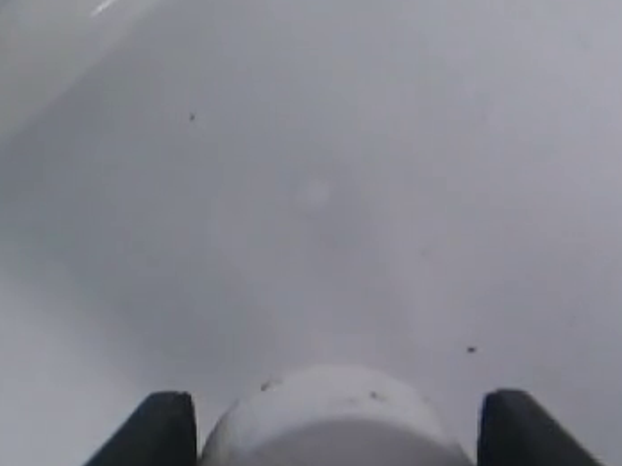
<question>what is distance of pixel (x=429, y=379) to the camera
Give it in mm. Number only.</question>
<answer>152</answer>
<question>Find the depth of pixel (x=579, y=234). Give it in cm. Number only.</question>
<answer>15.3</answer>
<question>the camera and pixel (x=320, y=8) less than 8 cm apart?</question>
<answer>no</answer>
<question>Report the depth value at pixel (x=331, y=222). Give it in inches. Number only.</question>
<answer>6.4</answer>
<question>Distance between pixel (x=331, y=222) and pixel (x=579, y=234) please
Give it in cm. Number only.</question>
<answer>4.4</answer>
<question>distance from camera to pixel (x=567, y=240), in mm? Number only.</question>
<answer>153</answer>
